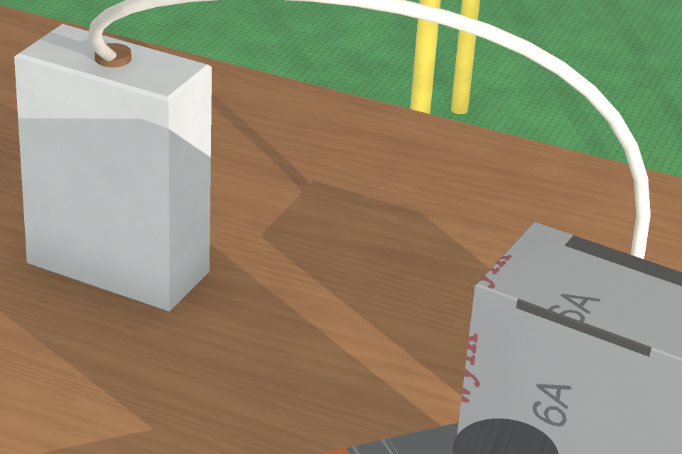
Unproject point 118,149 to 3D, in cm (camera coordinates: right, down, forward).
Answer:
(-13.2, -4.6, 98.4)

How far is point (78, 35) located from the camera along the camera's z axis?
1009mm

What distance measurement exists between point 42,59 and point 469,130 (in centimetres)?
38.3

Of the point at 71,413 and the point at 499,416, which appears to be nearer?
the point at 499,416

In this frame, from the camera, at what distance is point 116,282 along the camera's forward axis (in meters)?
1.039

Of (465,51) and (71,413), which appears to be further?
(465,51)

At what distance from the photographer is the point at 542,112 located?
2.712m

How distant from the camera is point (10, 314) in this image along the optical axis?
1023mm

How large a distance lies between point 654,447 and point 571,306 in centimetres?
6.8

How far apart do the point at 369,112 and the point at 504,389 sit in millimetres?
569

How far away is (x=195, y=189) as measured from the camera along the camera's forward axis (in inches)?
39.93

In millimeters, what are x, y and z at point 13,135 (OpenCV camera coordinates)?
(-238, -66, 1203)

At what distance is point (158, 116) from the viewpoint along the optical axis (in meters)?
0.958

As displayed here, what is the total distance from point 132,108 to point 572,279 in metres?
0.353

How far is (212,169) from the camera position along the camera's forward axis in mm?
1179

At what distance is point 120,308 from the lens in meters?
1.034

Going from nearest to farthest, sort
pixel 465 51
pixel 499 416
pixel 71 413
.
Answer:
pixel 499 416 < pixel 71 413 < pixel 465 51

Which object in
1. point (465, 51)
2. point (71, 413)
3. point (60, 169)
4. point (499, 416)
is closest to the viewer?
point (499, 416)

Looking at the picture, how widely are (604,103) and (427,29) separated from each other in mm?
1355

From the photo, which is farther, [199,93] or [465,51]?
[465,51]

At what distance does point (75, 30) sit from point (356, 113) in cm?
30.3

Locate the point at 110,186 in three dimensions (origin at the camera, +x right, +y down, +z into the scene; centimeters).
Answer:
(-14.0, -2.5, 100.1)

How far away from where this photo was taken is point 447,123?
125.3 centimetres
